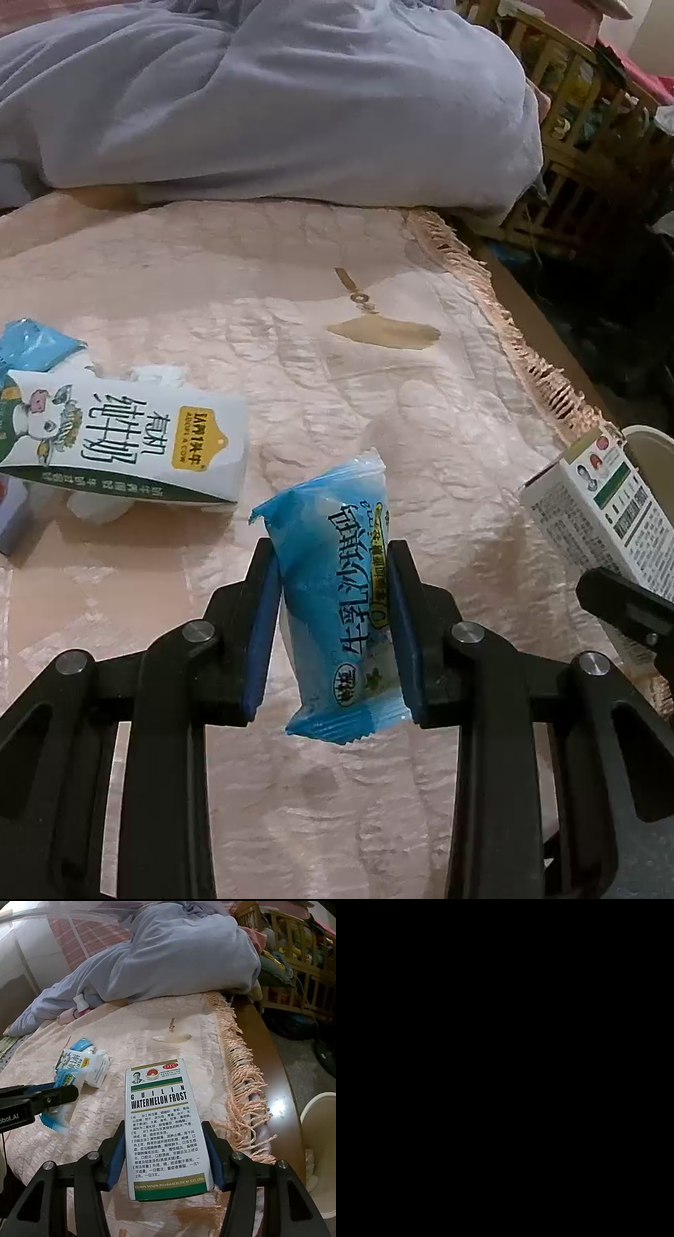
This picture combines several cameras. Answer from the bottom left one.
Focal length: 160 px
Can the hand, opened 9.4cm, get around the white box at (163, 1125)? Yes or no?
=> yes
